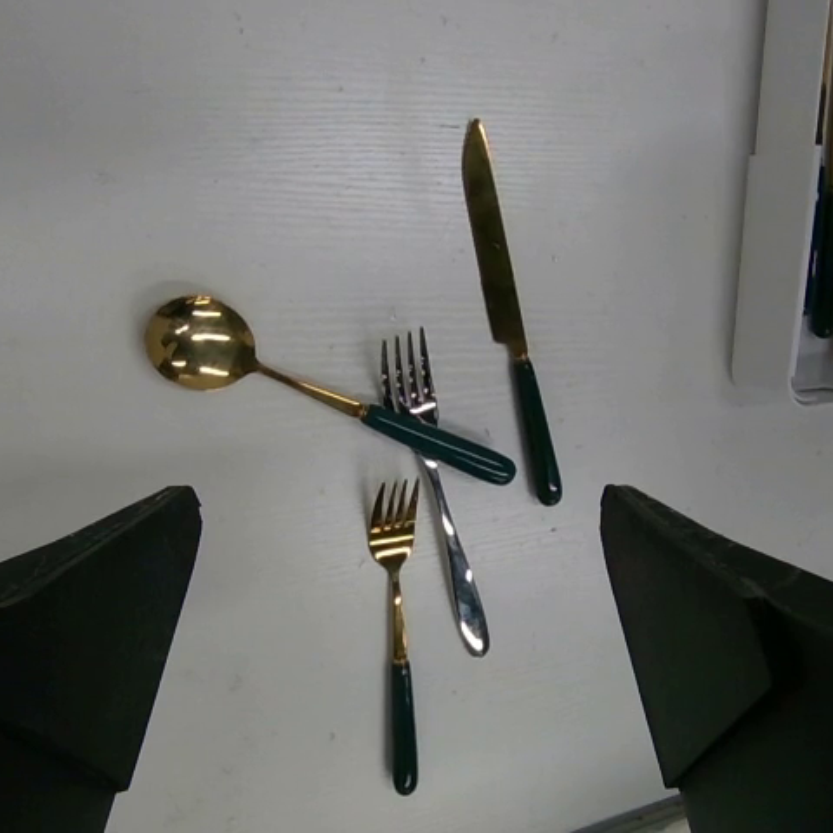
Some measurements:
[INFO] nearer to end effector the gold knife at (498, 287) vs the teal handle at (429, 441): the teal handle
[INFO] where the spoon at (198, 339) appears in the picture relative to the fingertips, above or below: above
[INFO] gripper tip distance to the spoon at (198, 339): 6 in
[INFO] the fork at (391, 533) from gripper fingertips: 8 in
